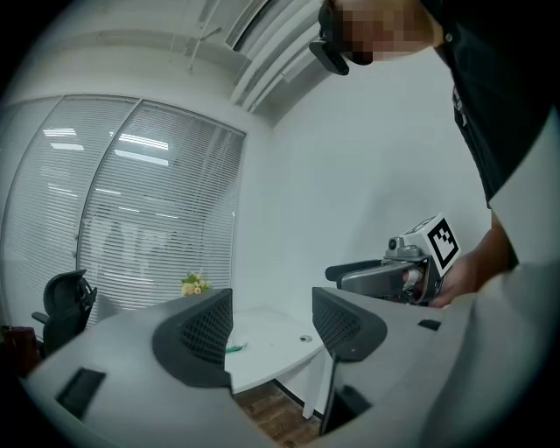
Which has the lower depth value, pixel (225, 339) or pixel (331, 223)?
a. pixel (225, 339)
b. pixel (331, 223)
a.
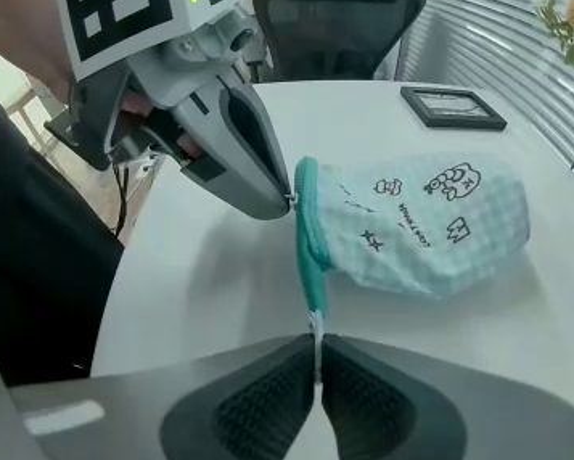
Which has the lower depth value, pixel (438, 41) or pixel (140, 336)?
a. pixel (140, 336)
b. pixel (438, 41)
a.
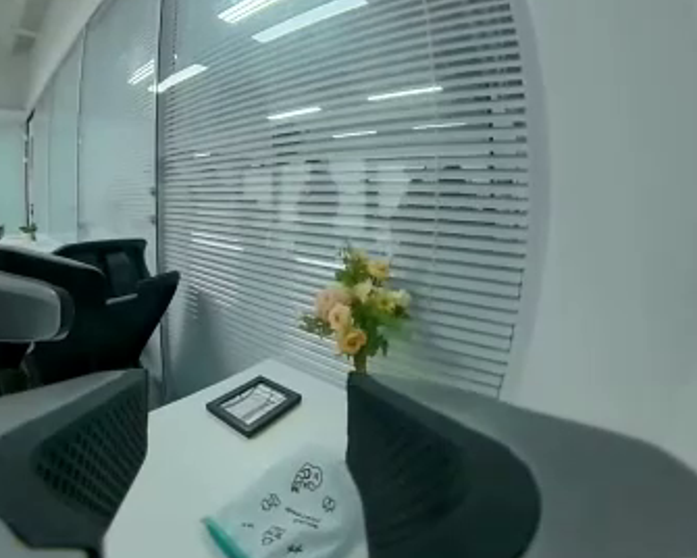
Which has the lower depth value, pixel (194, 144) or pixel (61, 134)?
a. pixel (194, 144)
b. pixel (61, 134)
a.
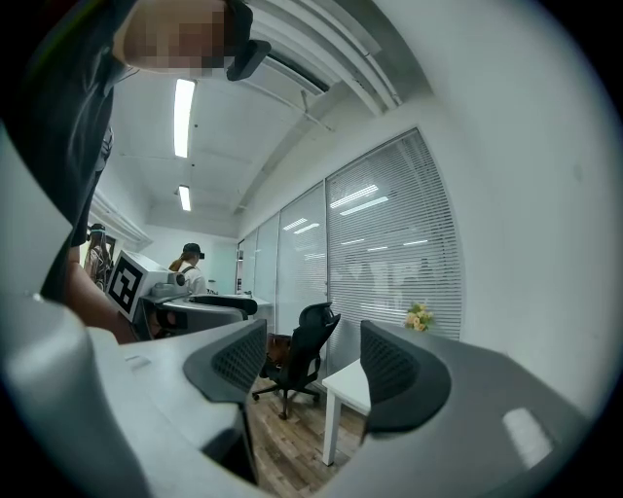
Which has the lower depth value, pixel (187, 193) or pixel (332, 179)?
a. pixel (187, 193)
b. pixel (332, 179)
b.
